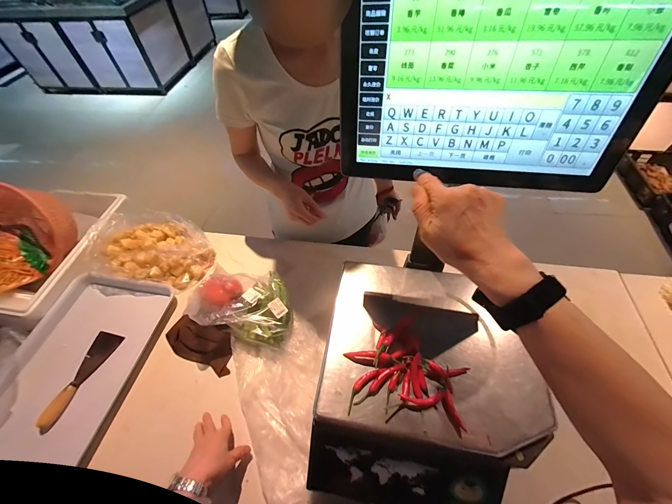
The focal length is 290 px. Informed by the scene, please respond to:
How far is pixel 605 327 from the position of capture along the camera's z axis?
2.260 feet

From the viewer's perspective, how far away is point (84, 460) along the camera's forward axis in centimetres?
55.5

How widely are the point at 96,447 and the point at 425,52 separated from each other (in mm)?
866

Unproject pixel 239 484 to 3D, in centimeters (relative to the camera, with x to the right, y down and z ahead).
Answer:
(-17.4, 41.9, 52.1)

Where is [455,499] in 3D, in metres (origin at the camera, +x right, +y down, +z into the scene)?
(0.182, 0.376, 0.439)

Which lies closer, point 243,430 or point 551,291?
point 551,291

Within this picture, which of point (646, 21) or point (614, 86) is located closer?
point (646, 21)

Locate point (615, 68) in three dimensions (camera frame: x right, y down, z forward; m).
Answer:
(0.295, -0.194, 0.306)

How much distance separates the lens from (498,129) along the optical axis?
36.2 centimetres

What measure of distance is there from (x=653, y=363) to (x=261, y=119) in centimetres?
101.4

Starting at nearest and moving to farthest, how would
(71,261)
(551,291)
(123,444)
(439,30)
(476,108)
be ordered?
(551,291) → (439,30) → (476,108) → (123,444) → (71,261)

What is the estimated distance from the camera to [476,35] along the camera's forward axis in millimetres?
308

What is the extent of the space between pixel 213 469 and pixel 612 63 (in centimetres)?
72.8

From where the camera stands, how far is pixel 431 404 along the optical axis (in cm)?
43.1

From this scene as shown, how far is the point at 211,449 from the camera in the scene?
1.534ft

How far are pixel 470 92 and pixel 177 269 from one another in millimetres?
772

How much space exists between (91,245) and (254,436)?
67.4 cm

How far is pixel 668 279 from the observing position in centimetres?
72.2

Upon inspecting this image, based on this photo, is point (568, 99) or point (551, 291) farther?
point (568, 99)

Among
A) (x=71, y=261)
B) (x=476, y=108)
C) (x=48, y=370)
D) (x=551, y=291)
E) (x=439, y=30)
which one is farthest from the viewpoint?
(x=71, y=261)

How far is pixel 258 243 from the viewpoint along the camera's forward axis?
86.0cm

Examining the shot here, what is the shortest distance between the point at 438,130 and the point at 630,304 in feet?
2.369

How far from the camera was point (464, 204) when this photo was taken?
0.286 metres
